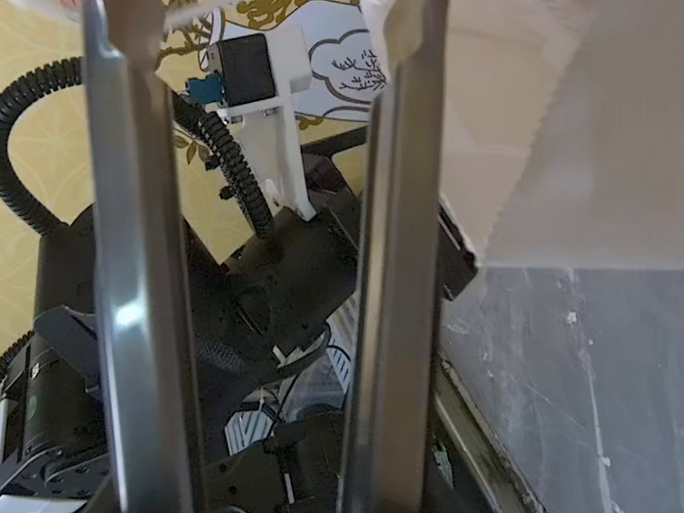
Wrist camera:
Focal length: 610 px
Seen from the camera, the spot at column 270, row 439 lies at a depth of 50 cm.
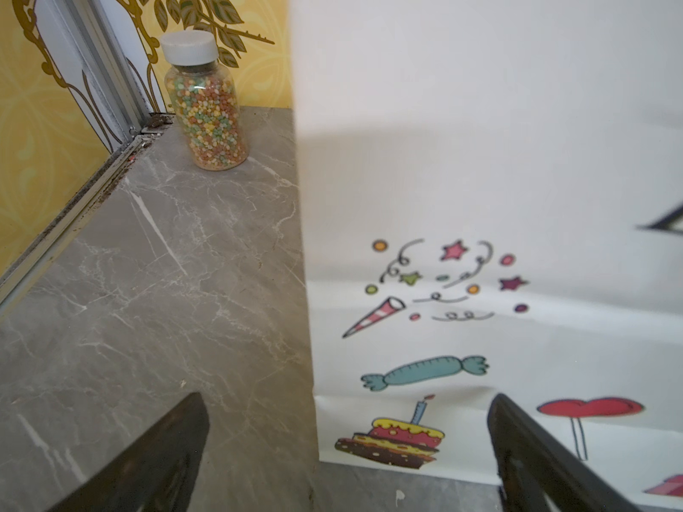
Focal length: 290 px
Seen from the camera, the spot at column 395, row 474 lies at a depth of 15 cm.
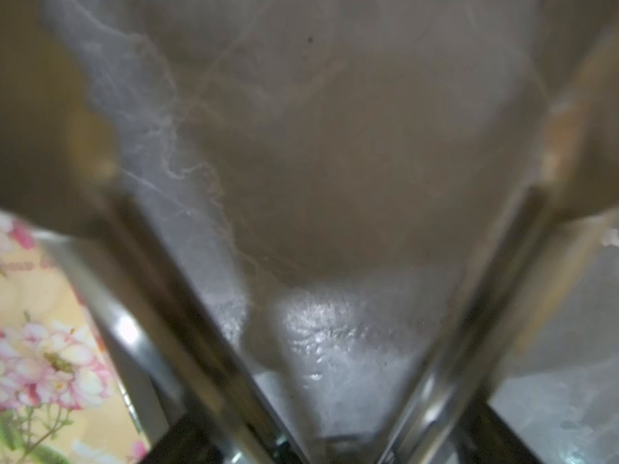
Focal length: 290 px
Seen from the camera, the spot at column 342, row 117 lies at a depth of 8 cm.
